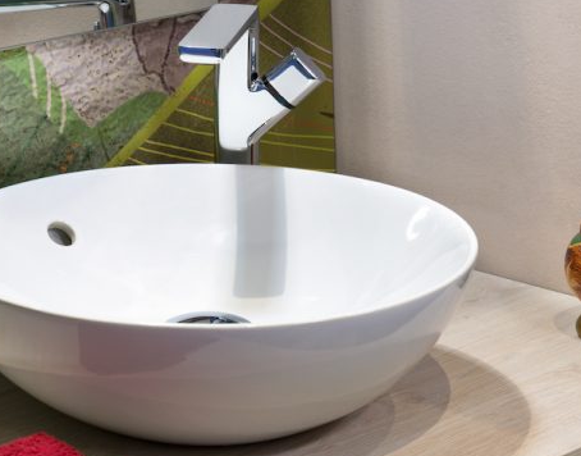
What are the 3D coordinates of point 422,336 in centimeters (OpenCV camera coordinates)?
(11, 9, 111)

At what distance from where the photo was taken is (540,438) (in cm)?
117

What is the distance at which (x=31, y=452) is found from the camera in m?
1.06

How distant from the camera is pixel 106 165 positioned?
1527 millimetres

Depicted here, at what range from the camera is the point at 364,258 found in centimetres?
138

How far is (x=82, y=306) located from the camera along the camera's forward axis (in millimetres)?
1350

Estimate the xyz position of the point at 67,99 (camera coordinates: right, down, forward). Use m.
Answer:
(-0.25, -0.15, 1.47)

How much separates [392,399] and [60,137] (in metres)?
0.50

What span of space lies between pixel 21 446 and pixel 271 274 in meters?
0.43

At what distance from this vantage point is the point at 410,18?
5.23 ft

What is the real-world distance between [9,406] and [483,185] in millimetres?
630

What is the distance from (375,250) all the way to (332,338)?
0.35 meters

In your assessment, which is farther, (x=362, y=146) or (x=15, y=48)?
(x=362, y=146)

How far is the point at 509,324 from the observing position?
55.9 inches

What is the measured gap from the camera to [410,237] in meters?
1.34

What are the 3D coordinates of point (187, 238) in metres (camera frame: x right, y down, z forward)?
(-0.11, 0.01, 1.45)

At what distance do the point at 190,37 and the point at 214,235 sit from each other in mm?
257

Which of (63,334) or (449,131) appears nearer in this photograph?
(63,334)

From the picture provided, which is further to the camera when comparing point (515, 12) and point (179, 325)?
point (515, 12)

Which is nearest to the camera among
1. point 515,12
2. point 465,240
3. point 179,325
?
point 179,325

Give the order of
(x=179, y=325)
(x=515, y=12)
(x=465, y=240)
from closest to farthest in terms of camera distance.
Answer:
(x=179, y=325) < (x=465, y=240) < (x=515, y=12)

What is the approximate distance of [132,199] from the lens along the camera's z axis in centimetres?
144

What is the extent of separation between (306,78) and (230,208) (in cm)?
20
